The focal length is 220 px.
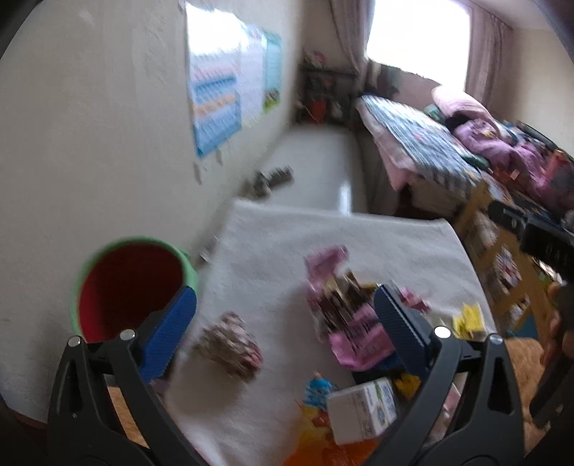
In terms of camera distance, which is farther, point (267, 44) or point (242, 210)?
point (267, 44)

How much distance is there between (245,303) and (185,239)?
58.6 cm

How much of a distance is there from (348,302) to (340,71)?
2.75 meters

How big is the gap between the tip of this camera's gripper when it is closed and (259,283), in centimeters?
20.9

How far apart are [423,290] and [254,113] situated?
1.25 m

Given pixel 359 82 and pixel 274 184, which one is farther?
pixel 359 82

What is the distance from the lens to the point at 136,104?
397 mm

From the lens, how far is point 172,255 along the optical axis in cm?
33.5

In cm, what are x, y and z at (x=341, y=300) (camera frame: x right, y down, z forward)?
(7.0, 9.4, 26.3)

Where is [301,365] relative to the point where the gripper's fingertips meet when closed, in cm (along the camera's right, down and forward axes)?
(1.9, 14.0, 10.7)

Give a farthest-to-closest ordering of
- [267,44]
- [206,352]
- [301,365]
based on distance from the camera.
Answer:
[267,44] > [301,365] > [206,352]

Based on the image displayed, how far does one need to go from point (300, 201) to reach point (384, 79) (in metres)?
2.21

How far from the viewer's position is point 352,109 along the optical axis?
230.3cm

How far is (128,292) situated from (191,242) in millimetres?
463

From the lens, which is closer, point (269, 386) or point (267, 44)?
point (269, 386)

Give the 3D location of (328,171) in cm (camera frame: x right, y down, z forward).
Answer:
(30.4, -39.9, 155.1)

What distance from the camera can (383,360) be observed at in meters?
0.20

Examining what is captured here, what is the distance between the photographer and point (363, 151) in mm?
1625

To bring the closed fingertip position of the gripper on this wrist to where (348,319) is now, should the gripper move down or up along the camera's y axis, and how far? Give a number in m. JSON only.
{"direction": "down", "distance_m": 0.077}

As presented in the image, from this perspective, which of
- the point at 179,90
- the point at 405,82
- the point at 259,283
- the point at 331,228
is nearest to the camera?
the point at 259,283

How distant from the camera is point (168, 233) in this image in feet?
2.20

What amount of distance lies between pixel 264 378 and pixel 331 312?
11.9cm

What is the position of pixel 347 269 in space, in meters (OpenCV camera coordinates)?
(0.102, 0.072, 0.355)

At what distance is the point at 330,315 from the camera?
0.848 ft

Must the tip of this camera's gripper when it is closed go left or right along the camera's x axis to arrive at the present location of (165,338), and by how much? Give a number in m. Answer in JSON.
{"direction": "left", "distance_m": 0.050}

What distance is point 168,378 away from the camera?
20.1 cm

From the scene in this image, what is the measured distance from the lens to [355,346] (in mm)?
210
